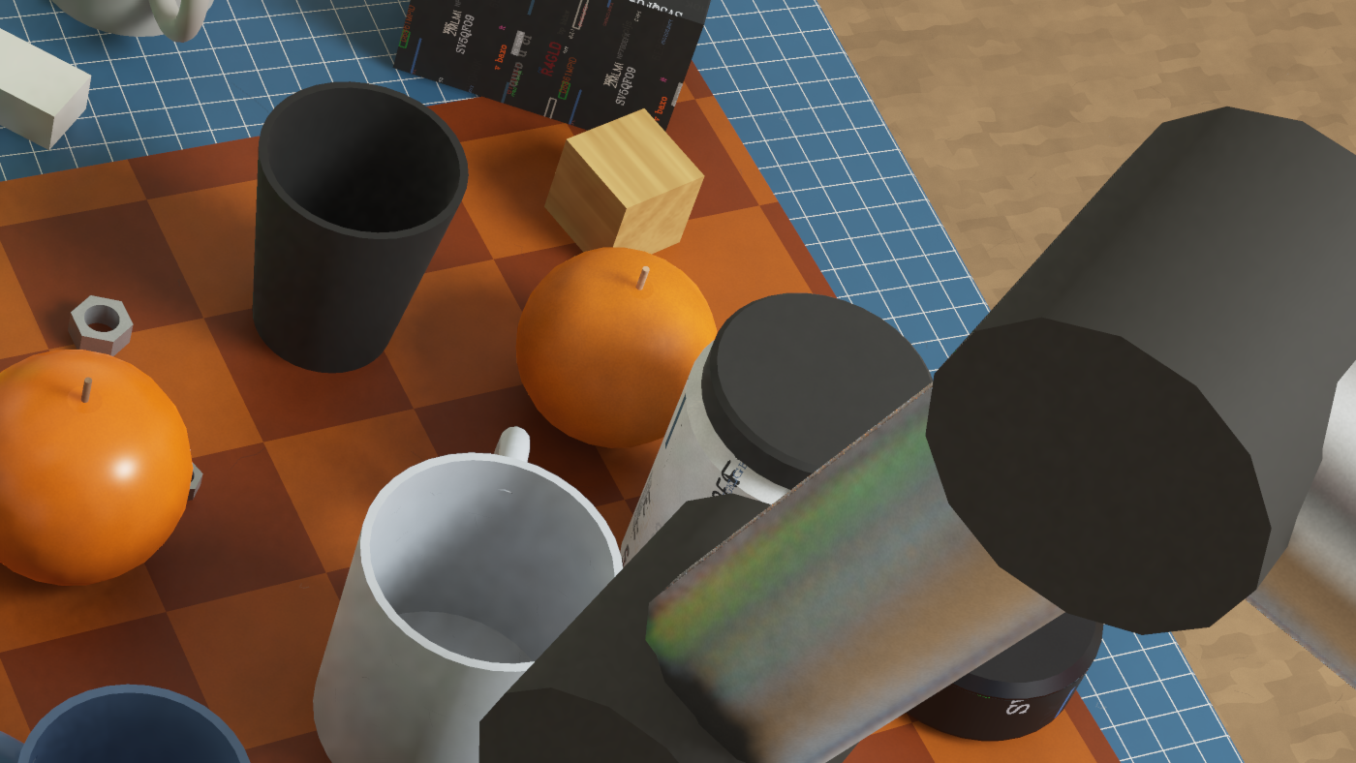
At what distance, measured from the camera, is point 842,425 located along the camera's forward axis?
1.069 metres

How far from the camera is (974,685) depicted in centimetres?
112.8

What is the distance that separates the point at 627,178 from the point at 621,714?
415 millimetres

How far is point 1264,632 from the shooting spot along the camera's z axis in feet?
7.405

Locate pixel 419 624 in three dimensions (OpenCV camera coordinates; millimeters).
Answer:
(-88, 83, 1121)

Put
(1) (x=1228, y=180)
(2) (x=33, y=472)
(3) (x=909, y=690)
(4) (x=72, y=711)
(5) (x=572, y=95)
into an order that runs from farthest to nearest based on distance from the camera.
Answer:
(5) (x=572, y=95) > (2) (x=33, y=472) > (4) (x=72, y=711) > (3) (x=909, y=690) > (1) (x=1228, y=180)

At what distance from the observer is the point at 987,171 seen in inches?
97.57

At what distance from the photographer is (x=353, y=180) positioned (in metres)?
1.186

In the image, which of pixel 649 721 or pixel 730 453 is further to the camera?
pixel 730 453

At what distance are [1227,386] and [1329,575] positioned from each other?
5.5 cm

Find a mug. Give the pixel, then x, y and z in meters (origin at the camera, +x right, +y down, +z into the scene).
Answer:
[464, 590], at (-0.073, 0.071, 1.116)

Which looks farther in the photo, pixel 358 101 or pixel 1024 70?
pixel 1024 70

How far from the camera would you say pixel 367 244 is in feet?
3.665

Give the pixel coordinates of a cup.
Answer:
(355, 184)

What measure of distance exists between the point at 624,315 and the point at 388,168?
0.343 feet

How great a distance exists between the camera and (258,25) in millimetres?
1289

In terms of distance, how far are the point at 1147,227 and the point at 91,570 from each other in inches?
18.60

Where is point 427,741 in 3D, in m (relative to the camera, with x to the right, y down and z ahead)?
(-0.080, 0.114, 1.043)

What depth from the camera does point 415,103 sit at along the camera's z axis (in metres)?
1.160
